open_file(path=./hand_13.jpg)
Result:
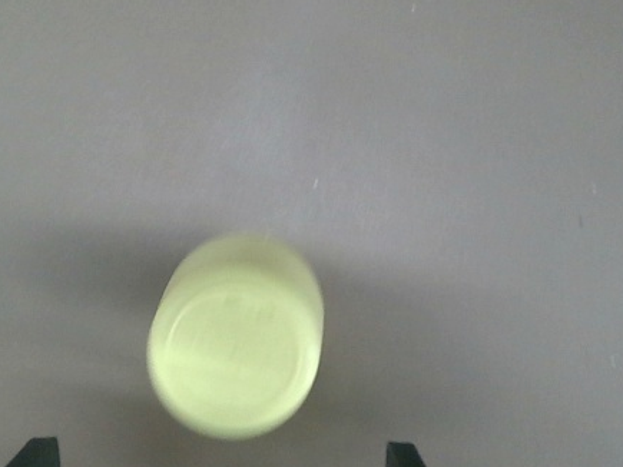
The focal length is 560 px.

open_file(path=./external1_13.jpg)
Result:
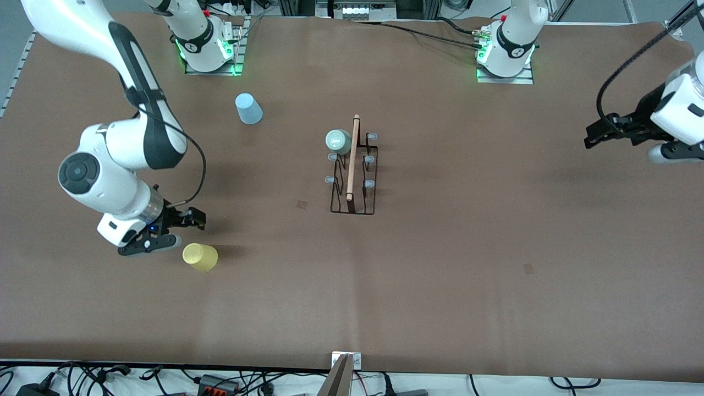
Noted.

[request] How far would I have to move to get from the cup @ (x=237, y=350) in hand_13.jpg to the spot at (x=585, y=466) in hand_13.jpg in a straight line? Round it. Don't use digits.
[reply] Twenty centimetres
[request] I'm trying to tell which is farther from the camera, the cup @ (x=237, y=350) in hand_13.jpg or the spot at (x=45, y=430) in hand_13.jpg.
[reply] The spot at (x=45, y=430) in hand_13.jpg
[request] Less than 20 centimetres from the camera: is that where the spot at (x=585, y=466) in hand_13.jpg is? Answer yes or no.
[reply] No
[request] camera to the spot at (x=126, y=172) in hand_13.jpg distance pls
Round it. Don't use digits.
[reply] Twenty-five centimetres
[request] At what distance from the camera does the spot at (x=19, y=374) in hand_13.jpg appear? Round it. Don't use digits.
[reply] Twenty-five centimetres
